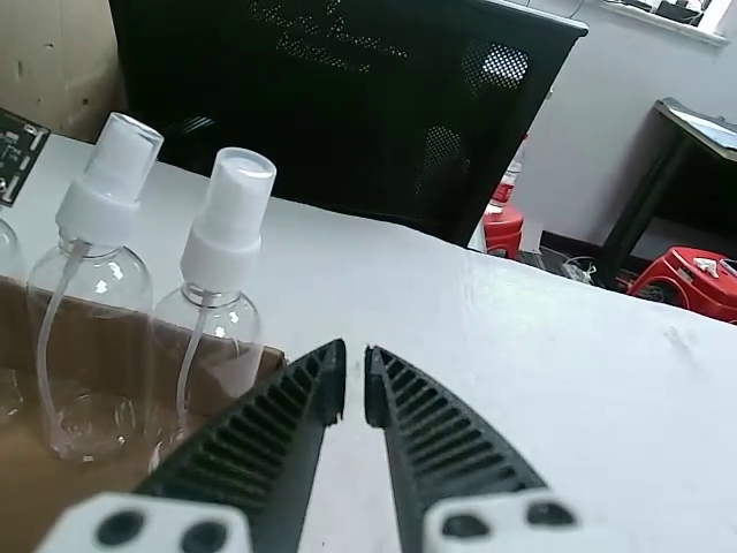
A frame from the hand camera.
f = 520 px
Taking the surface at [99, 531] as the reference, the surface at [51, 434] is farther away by 0.183 m.
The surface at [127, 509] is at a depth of 0.075 m.
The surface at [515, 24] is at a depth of 0.558 m.
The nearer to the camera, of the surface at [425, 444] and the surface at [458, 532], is the surface at [458, 532].
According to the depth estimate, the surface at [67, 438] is 0.253 m from the camera.
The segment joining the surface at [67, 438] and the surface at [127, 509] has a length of 0.217 m.
